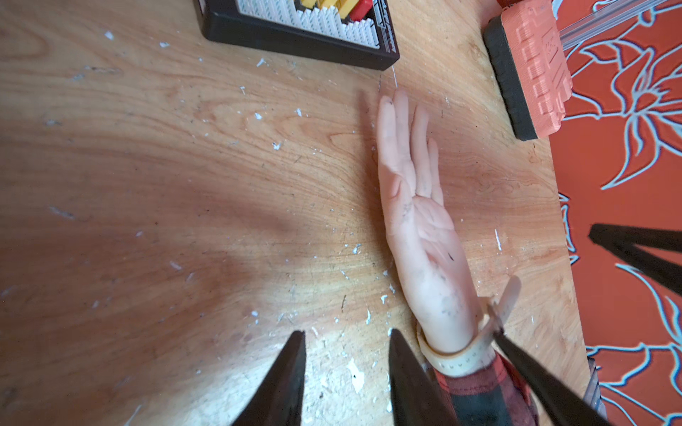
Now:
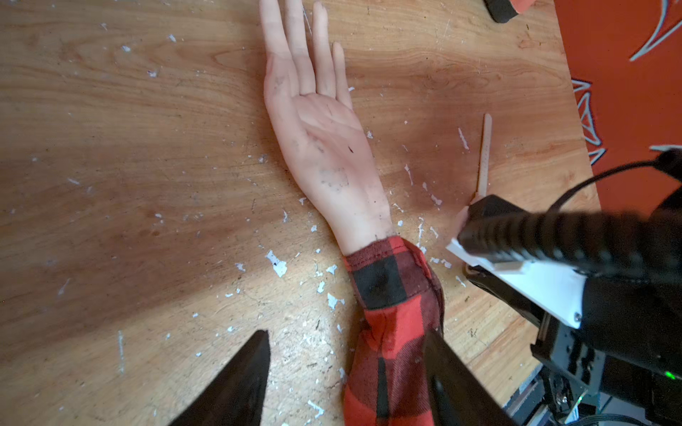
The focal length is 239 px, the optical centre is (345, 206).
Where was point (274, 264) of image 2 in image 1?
[353, 377]
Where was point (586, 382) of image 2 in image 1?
moved
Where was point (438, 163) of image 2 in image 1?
[482, 263]
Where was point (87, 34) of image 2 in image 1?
[225, 95]
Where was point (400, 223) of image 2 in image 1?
hidden
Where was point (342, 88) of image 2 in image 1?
[433, 188]
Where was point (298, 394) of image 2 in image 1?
out of view
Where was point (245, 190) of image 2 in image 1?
[338, 284]
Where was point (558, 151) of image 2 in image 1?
[553, 256]
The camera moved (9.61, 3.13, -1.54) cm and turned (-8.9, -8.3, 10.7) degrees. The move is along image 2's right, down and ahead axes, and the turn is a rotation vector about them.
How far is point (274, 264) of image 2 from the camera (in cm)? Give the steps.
In image 1: (353, 377)
Lens distortion: small, but non-square pixels can throw off triangulation
Depth ≈ 17.5 cm
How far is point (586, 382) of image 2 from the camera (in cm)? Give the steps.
In image 1: it moved, so can't triangulate
Depth ≈ 17.0 cm
